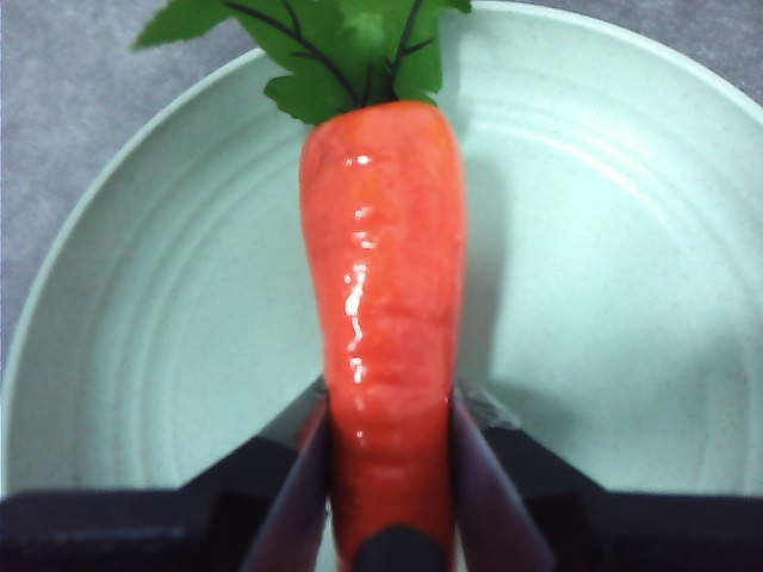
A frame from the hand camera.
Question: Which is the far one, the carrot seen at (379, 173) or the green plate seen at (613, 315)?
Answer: The farther one is the green plate.

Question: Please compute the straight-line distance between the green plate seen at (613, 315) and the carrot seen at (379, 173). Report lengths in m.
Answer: Straight line: 0.070 m.

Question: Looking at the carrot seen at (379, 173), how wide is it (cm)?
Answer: I'd put it at 2.9 cm.

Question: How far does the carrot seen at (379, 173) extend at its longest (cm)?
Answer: Around 8.5 cm long.

